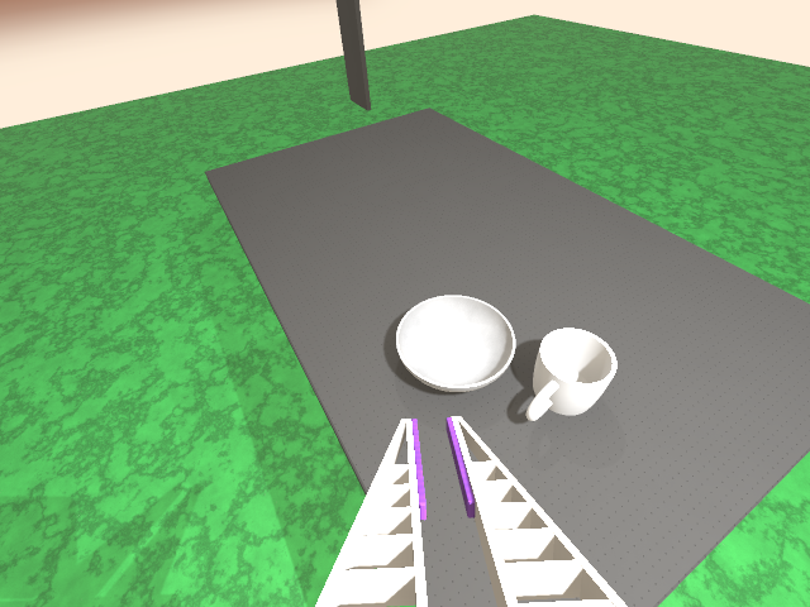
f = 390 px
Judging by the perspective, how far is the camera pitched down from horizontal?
46°.
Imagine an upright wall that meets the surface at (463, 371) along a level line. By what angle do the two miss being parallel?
89°.
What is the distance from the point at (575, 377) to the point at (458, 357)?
131 mm.
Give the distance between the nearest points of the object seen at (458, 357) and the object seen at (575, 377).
23 mm.
